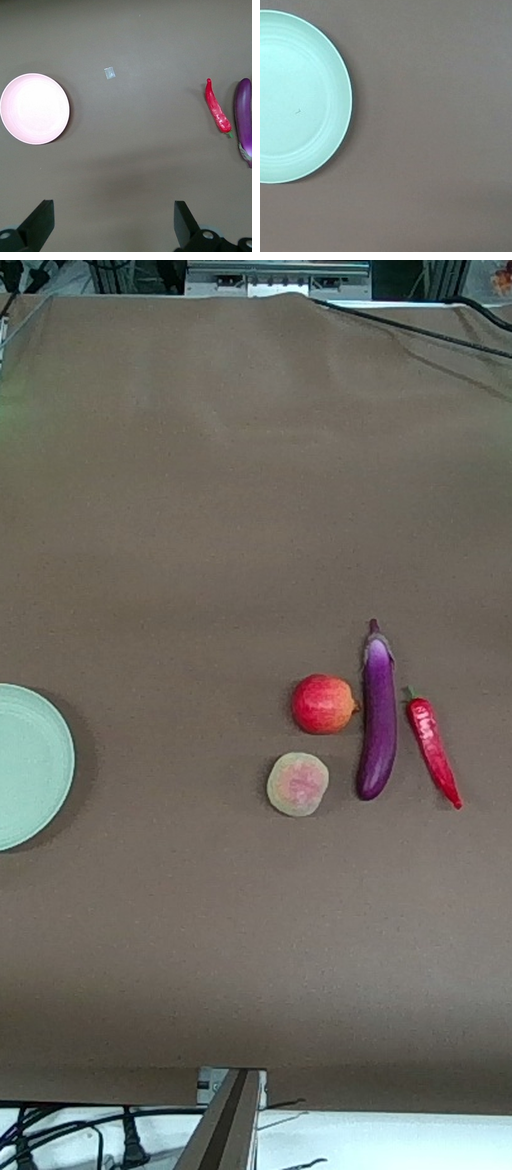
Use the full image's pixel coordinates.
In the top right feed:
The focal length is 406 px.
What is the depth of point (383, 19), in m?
0.532
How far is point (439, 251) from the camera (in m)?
0.594
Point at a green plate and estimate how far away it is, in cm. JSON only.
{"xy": [267, 96], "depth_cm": 55.6}
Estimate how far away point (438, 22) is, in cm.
52.9
